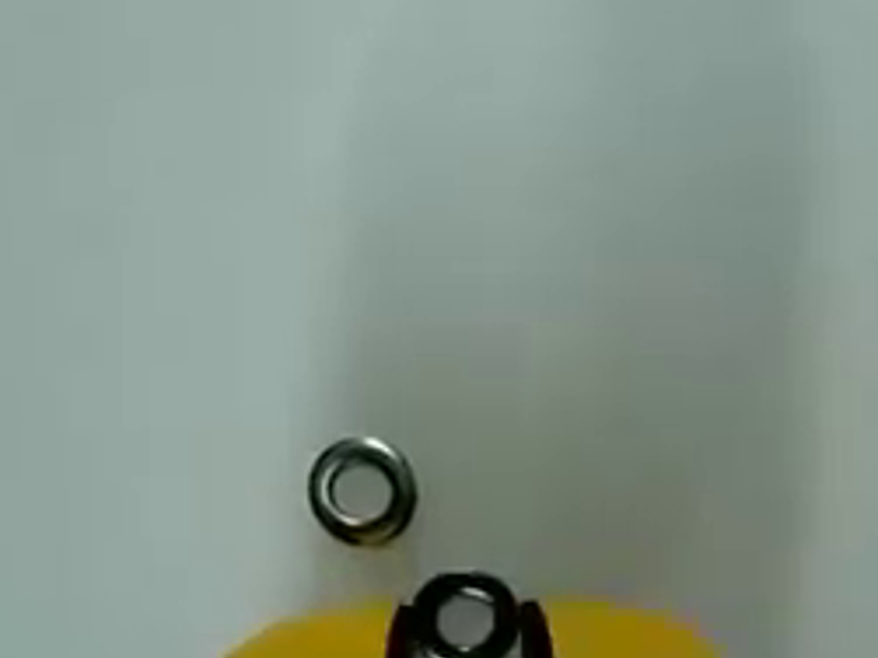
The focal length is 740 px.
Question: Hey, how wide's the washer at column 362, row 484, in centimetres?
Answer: About 2.0cm

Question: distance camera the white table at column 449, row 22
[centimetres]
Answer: About 14.7cm

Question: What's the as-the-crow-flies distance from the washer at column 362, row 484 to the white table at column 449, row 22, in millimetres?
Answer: About 93mm

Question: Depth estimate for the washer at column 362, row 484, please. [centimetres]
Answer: About 13.1cm

